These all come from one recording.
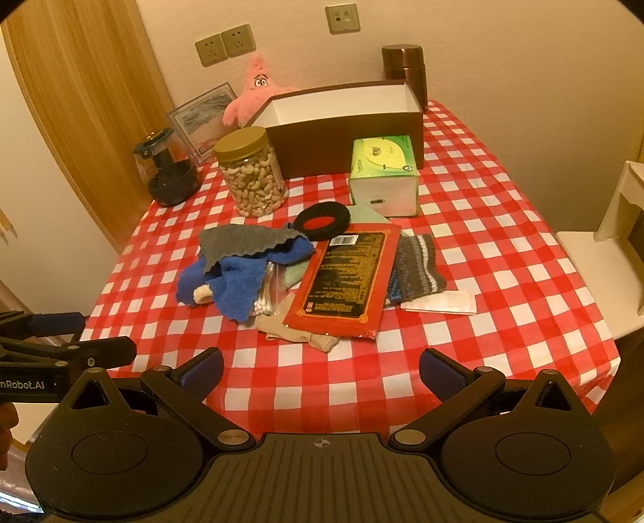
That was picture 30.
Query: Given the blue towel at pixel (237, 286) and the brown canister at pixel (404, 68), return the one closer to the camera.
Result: the blue towel
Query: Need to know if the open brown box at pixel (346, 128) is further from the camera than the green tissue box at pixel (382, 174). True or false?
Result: true
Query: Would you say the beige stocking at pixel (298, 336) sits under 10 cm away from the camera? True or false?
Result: false
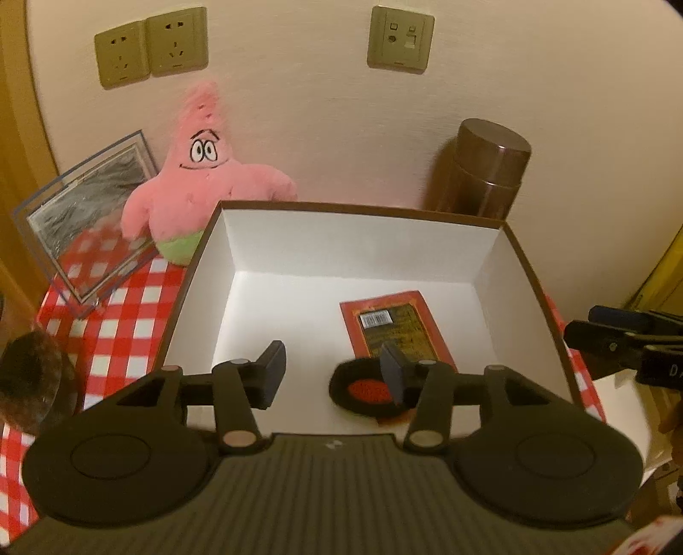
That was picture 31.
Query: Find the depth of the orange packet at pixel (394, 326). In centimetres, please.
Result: about 37.5 cm
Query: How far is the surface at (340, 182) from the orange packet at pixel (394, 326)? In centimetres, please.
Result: about 24.9 cm
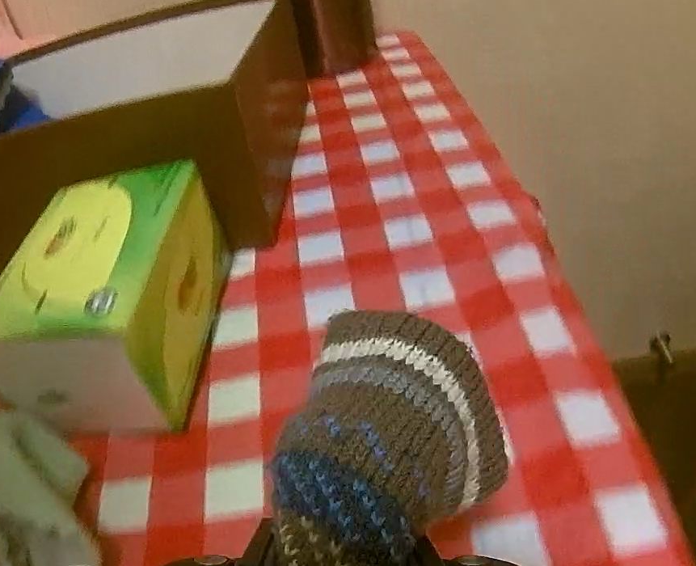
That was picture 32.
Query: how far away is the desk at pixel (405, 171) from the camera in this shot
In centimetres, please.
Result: about 44.5 cm
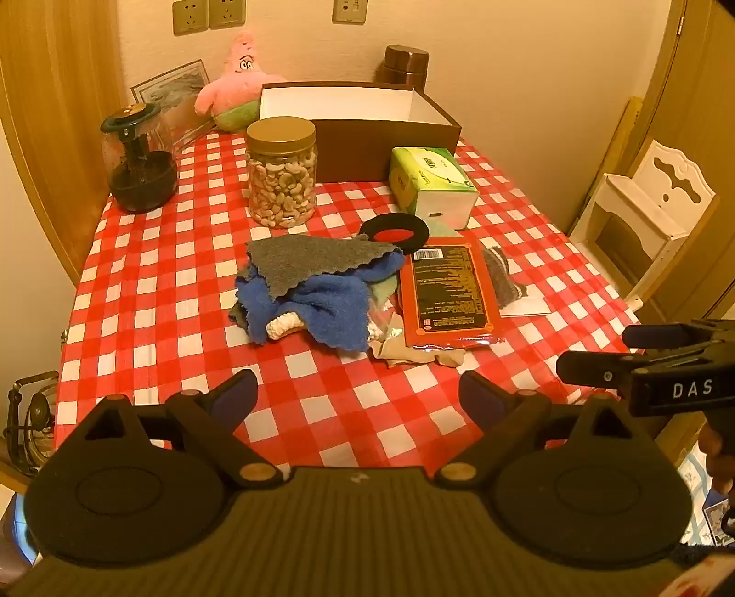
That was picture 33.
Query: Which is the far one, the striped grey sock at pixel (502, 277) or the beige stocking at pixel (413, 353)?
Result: the striped grey sock
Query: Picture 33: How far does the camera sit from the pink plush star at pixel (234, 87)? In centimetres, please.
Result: about 60.0 cm
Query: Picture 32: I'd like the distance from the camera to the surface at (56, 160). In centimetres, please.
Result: about 34.4 cm
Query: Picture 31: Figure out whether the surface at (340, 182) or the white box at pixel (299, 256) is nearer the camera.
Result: the white box at pixel (299, 256)
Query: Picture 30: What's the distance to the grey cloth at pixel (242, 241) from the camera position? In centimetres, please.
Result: about 39.5 cm
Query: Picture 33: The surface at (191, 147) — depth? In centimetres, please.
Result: about 63.4 cm
